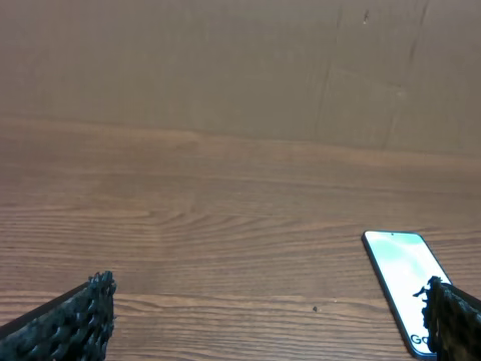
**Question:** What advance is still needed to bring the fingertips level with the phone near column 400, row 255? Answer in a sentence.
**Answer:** The approach-axis offset between the TCP and the phone near column 400, row 255 is 22.1 centimeters.

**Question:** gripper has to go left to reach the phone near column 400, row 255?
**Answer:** Nope

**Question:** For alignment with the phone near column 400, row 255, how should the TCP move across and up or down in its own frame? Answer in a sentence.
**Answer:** In the end effector's frame, pointing the fingers straight at the phone near column 400, row 255 calls for a shift of 14.3 centimeters right and 16.3 centimeters down.

